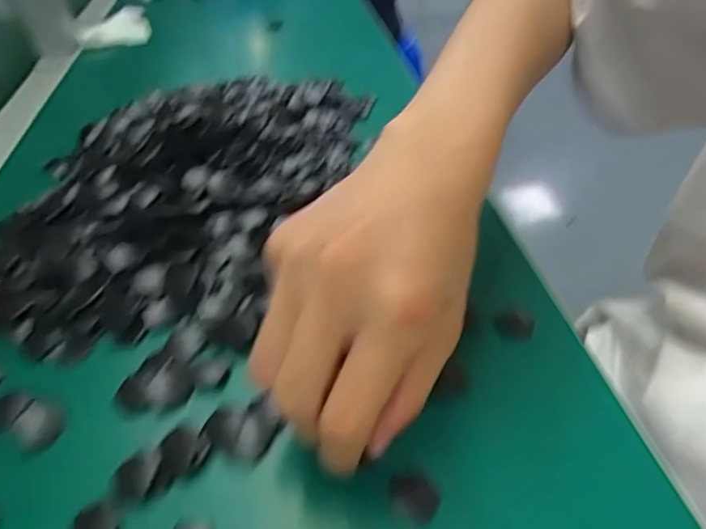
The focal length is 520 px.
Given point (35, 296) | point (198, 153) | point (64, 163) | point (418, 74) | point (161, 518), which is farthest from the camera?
point (418, 74)

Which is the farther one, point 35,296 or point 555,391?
point 35,296

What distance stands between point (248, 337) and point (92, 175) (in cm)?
20.1

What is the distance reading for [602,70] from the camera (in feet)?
1.038

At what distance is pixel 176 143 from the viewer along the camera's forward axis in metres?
0.364

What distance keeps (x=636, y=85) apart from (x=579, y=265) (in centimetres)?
20.3

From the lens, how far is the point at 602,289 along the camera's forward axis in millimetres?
487

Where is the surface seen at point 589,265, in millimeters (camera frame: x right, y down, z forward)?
(221, 1, 486)

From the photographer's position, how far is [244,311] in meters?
0.261

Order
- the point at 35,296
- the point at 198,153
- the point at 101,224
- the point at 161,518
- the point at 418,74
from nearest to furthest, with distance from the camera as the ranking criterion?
the point at 161,518 < the point at 35,296 < the point at 101,224 < the point at 198,153 < the point at 418,74

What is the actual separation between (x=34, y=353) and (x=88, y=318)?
0.029m

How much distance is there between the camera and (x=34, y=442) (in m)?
0.221

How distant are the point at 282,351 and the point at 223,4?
0.727m

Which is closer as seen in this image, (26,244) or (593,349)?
(26,244)

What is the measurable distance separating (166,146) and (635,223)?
0.407 meters

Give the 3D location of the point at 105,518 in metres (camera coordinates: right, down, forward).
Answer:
(-0.093, 0.095, 0.193)

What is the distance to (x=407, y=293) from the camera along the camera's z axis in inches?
6.55

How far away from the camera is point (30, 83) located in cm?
60.9

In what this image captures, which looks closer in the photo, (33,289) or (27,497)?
(27,497)

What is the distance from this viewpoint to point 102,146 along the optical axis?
397 millimetres

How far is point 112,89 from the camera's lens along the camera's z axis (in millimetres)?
723

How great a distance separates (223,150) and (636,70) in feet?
0.877

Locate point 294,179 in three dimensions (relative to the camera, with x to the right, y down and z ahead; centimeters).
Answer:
(-3.8, -5.5, 33.6)
